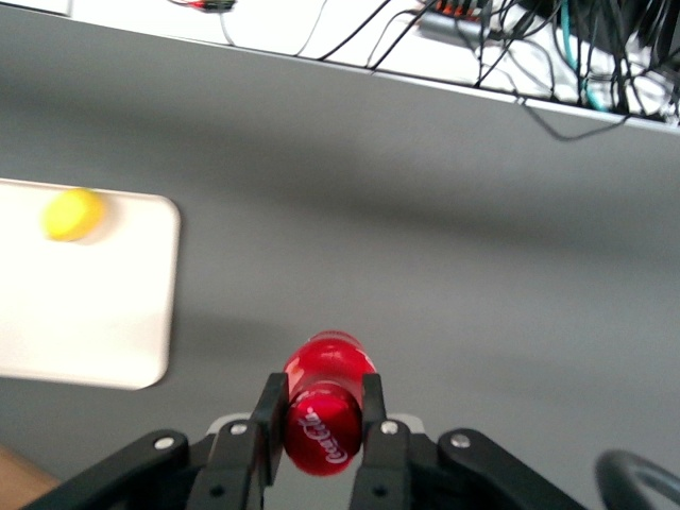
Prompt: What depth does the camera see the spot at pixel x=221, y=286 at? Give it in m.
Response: 0.57 m

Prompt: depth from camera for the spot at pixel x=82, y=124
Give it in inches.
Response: 22 in

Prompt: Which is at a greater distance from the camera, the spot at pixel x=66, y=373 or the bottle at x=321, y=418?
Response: the spot at pixel x=66, y=373

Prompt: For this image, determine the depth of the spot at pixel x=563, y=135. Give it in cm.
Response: 58 cm

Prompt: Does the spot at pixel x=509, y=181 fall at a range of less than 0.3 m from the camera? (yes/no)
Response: no

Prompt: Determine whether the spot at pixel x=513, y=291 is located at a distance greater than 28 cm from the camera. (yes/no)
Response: yes

